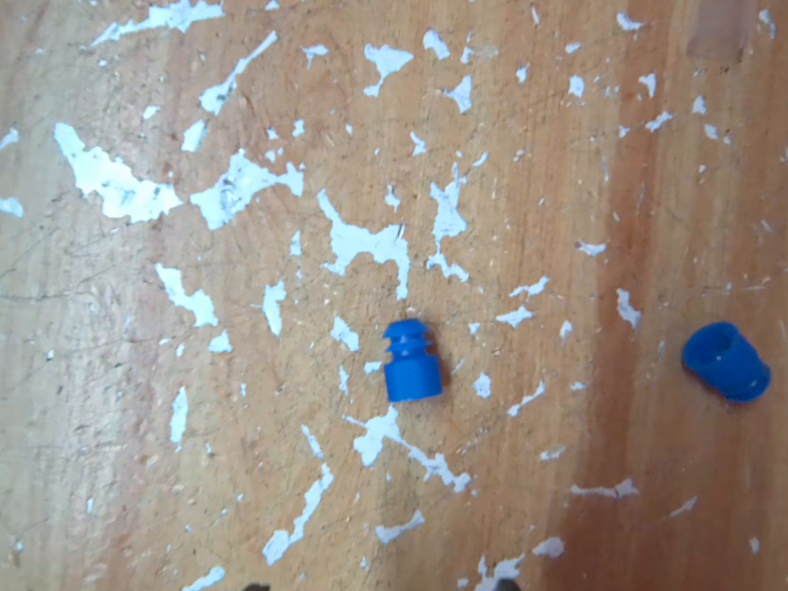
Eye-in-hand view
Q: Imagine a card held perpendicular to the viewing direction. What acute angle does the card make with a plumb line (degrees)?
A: 84
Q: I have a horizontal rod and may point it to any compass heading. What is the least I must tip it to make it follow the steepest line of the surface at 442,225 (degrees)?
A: 0
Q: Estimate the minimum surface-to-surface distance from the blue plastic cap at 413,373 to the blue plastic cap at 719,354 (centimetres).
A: 7.5
